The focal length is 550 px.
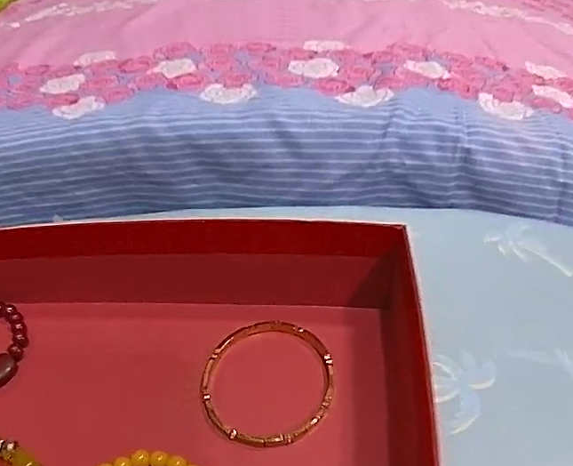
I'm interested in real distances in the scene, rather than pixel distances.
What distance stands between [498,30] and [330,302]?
0.44m

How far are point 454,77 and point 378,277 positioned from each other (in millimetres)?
240

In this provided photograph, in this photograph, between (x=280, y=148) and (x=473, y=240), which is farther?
(x=280, y=148)

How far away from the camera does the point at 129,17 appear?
558mm

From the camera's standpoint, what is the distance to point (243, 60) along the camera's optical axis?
42.9 centimetres

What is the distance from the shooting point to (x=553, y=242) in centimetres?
30.2

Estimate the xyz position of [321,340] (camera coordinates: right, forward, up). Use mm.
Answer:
(15, 240, -47)

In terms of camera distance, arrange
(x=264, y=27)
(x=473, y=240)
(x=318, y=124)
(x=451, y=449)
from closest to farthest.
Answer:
(x=451, y=449), (x=473, y=240), (x=318, y=124), (x=264, y=27)

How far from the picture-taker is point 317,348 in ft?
0.77

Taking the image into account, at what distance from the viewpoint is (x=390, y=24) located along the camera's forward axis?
51.7 cm

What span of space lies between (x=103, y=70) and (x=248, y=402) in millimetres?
331

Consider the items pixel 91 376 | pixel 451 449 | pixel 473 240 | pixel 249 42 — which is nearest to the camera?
pixel 451 449

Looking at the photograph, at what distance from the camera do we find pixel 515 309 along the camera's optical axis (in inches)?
10.08

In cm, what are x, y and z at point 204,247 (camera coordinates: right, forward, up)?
(-3.5, 24.0, -0.6)

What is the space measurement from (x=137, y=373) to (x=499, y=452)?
0.16 metres

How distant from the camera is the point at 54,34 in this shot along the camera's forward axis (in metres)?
0.54

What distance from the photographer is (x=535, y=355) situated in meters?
0.23

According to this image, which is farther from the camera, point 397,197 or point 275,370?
point 397,197

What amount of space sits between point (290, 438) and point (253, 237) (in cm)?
8.5

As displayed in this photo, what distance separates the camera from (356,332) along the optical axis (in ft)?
0.80

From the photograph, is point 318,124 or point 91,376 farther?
point 318,124

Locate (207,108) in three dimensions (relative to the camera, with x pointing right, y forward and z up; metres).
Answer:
(-0.049, 0.357, 0.084)

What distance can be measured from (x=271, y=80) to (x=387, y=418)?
26.5cm
